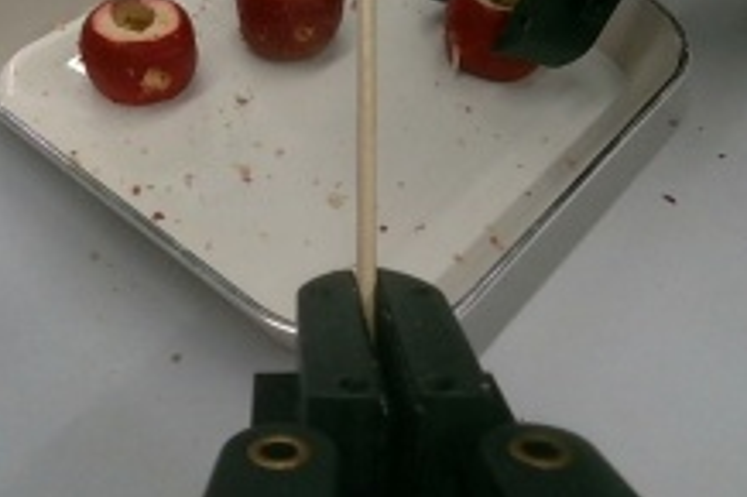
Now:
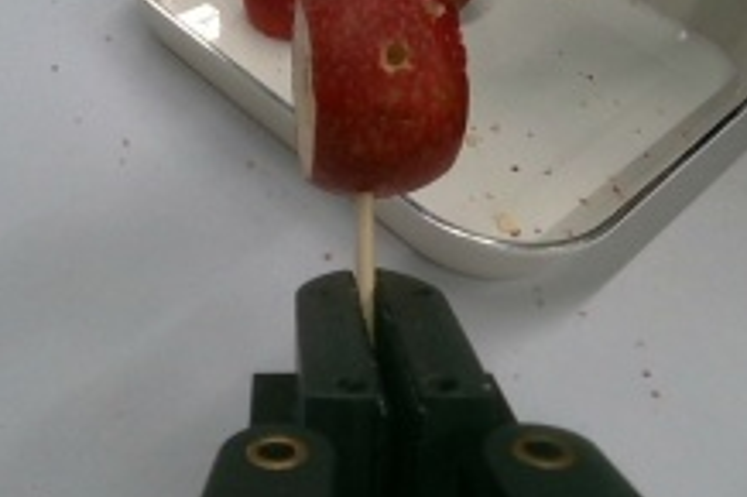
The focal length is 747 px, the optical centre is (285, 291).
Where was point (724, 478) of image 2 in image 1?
out of view
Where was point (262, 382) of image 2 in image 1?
on the gripper
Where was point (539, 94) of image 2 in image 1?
[413, 135]
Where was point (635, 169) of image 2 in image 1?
[516, 212]
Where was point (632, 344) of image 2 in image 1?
hidden
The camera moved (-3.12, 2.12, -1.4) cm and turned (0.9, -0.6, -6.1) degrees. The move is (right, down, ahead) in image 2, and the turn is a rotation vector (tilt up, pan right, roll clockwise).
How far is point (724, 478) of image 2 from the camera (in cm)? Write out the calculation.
Match in image 1: out of view, so can't triangulate
Estimated depth: about 14.2 cm
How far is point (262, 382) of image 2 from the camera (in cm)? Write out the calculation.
Match in image 1: it moves with the camera, so can't triangulate
Estimated depth: about 9.0 cm
